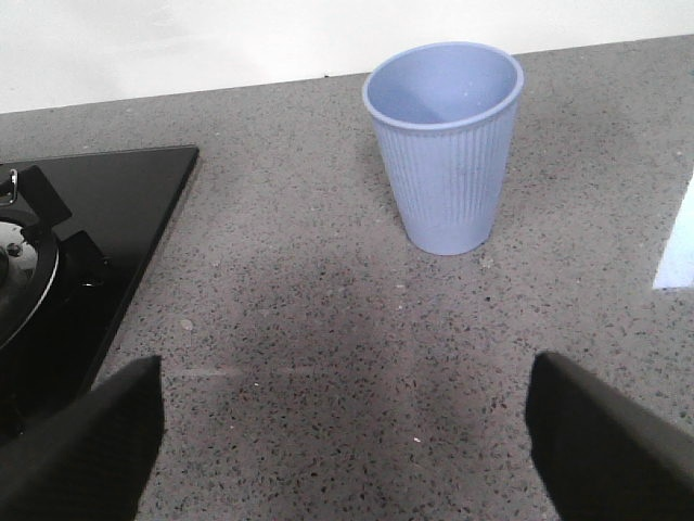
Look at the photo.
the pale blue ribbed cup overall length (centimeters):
11.8
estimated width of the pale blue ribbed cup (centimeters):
7.1
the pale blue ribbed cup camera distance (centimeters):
30.6
